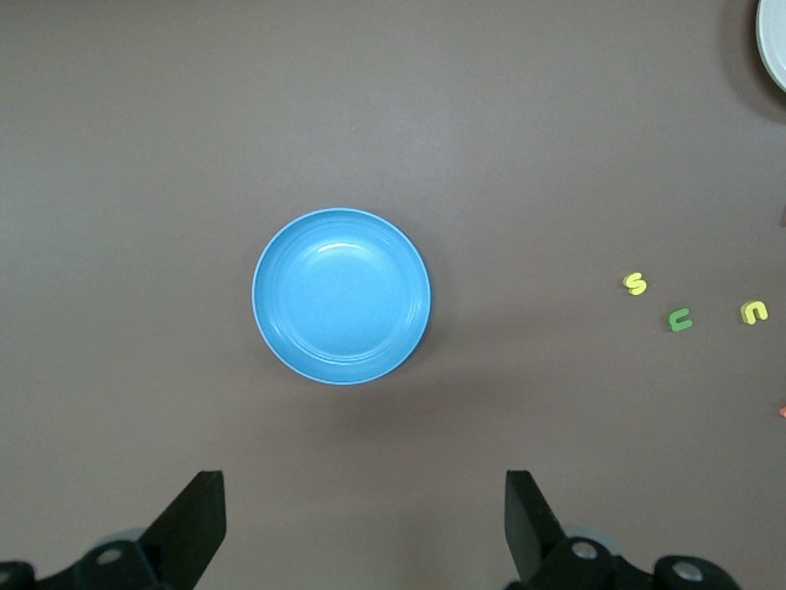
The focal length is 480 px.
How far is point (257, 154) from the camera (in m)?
0.529
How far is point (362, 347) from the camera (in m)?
0.550
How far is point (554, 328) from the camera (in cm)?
55.2
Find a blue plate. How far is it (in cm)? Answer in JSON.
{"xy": [339, 289], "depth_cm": 54.3}
